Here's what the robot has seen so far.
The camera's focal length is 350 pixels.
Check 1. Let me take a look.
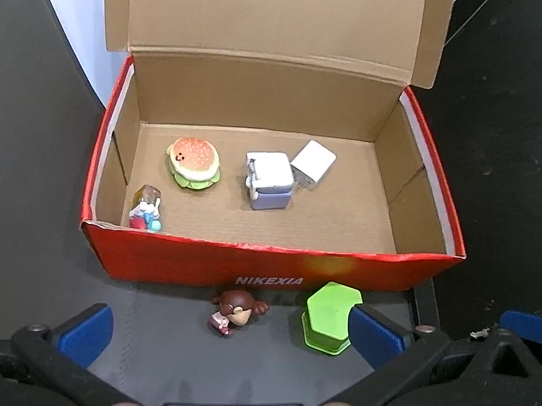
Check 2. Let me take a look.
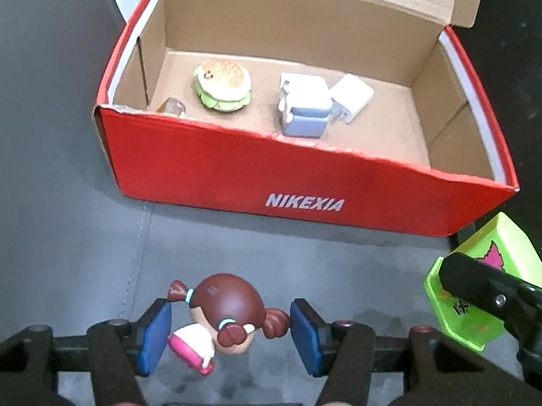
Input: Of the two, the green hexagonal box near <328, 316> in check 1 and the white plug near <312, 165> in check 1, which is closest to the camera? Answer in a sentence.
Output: Looking at the green hexagonal box near <328, 316> in check 1 and the white plug near <312, 165> in check 1, what sits nearer the lens is the green hexagonal box.
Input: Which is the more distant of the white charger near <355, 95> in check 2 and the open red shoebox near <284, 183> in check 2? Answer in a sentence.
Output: Given the white charger near <355, 95> in check 2 and the open red shoebox near <284, 183> in check 2, the farther one from the lens is the white charger.
